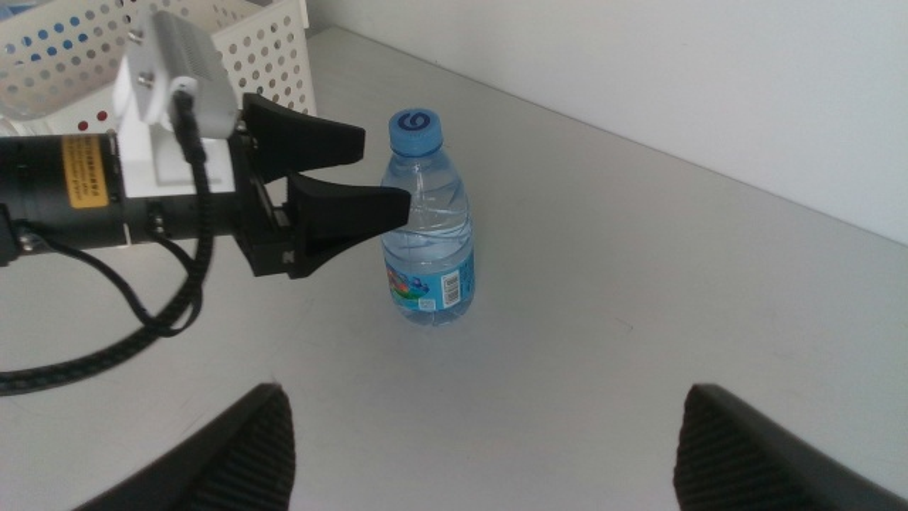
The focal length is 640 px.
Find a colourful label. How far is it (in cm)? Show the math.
Location: (427, 293)
Edges: (390, 289), (473, 280)
Span in the image = √((473 - 390)² + (289 - 280)²) = 83 px
Actual span ≈ 6.0 cm
Distance from the camera = focal length × actual span / span in the image = 640 × 6.0 / 83 = 46.3 cm
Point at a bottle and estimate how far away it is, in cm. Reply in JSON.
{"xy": [427, 247], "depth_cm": 42.1}
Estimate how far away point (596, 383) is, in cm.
43.9
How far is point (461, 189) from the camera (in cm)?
42.0
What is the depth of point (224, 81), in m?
0.28
